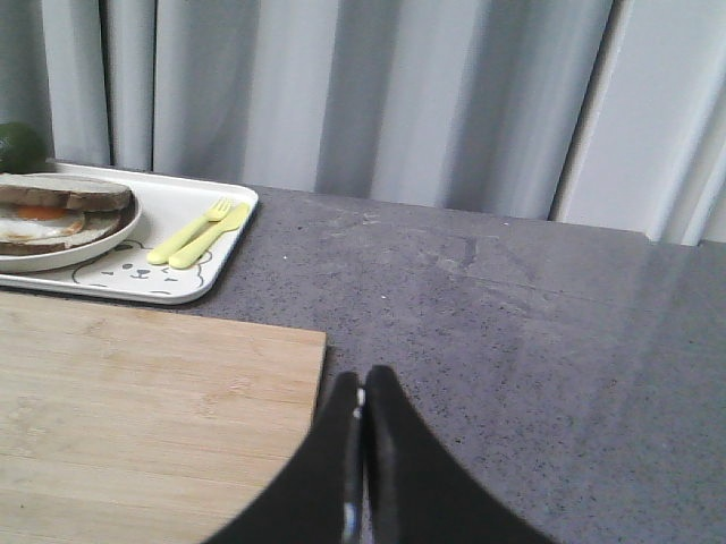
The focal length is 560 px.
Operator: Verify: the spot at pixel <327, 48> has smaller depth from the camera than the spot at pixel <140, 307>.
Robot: no
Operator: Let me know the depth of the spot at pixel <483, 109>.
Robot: roughly 0.714 m
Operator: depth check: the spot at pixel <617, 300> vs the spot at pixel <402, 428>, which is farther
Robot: the spot at pixel <617, 300>
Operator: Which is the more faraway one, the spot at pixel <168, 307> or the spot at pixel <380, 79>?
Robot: the spot at pixel <380, 79>
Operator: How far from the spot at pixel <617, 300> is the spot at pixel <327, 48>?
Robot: roughly 0.440 m
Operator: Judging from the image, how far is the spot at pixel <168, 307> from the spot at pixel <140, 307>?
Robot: roughly 0.023 m
